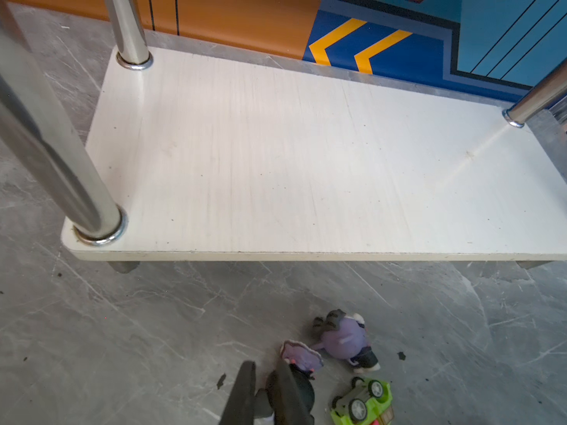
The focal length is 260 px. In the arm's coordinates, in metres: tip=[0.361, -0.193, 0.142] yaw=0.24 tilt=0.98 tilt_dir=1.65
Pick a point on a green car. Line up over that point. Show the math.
Green car: at (365, 406)
Spot straight below the gripper: (224, 378)
Gap right in the picture ≈ 0.101 m
Gap up in the picture ≈ -0.017 m
Picture right, in the arm's axes = (cos(yaw), sin(yaw)) = (cos(0.24), sin(0.24)) = (0.971, 0.238)
Picture up, in the arm's axes = (-sin(yaw), cos(yaw)) = (-0.238, 0.971)
Move = gap right × picture right + gap up × picture up = 0.101 × (0.971, 0.238) + (-0.017) × (-0.238, 0.971) = (0.102, 0.008) m
Goal = tip + move = (0.361, -0.193) + (0.102, 0.008) = (0.463, -0.185) m
Length of the move = √(0.102² + 0.008²) = 0.102 m
Lined up before the move (within 0.02 m)? 0.102 ≥ 0.02, so no
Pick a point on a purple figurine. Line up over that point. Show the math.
Purple figurine: at (339, 332)
Spot straight below the gripper: (224, 378)
Gap right in the picture ≈ 0.084 m
Gap up in the picture ≈ 0.030 m
Picture right, in the arm's axes = (cos(yaw), sin(yaw)) = (cos(0.24), sin(0.24)) = (0.971, 0.238)
Picture up, in the arm's axes = (-sin(yaw), cos(yaw)) = (-0.238, 0.971)
Move = gap right × picture right + gap up × picture up = 0.084 × (0.971, 0.238) + 0.030 × (-0.238, 0.971) = (0.074, 0.049) m
Goal = tip + move = (0.361, -0.193) + (0.074, 0.049) = (0.435, -0.144) m
Length of the move = √(0.074² + 0.049²) = 0.089 m
Lined up before the move (within 0.02 m)? 0.089 ≥ 0.02, so no
